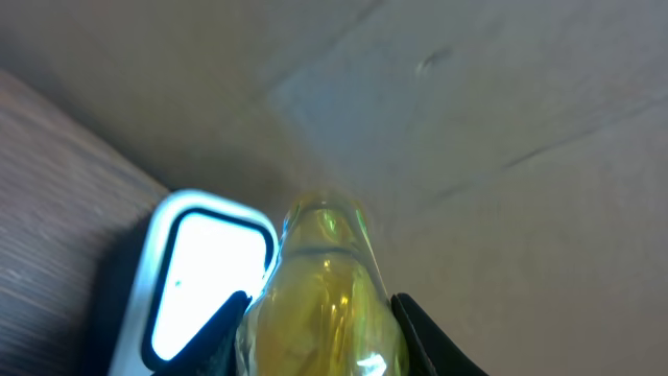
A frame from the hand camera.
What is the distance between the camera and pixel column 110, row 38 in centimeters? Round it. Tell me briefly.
About 21 cm from the camera.
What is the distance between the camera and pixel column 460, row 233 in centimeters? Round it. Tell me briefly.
About 28 cm from the camera.
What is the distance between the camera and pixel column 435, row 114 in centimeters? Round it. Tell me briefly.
About 22 cm from the camera.
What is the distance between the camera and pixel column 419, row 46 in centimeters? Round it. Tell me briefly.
About 19 cm from the camera.
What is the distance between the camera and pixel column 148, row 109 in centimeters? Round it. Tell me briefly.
About 24 cm from the camera.
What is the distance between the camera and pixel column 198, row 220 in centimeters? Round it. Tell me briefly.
About 19 cm from the camera.
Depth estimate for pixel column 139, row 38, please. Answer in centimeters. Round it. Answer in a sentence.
That's 21 cm.
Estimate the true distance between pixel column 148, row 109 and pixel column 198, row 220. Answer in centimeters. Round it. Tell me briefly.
Around 11 cm.
